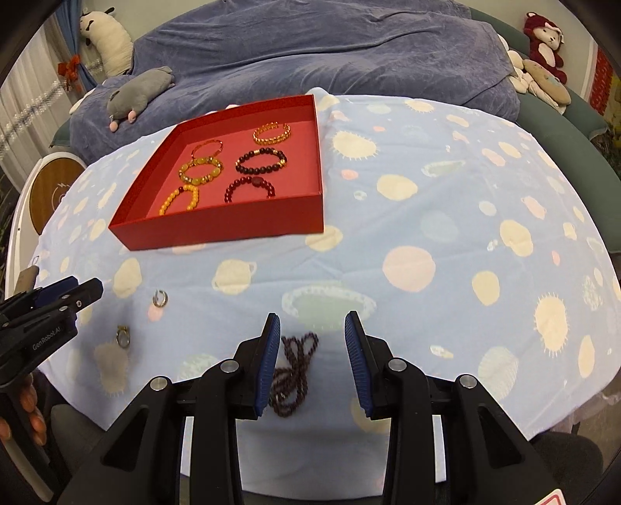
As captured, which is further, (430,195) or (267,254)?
(430,195)

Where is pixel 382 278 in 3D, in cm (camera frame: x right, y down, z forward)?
(5.9, 1.4, 19.4)

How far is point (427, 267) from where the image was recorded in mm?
194

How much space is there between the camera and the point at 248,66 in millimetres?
795

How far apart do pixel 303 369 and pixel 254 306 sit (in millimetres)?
65

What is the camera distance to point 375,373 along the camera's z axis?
0.240ft

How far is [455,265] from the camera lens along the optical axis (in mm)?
192

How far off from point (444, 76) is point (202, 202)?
1.013 m

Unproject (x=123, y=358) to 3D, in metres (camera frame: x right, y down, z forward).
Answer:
(-0.188, 0.097, 0.171)

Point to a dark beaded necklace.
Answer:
(293, 373)

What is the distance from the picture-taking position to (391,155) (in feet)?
0.922

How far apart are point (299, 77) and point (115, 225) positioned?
817 millimetres

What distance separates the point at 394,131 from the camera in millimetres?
318

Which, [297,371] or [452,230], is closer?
[297,371]

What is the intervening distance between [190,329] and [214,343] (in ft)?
0.092

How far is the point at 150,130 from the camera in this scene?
0.761 meters

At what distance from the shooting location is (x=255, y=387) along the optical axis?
68 mm

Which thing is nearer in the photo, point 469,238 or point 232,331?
point 232,331
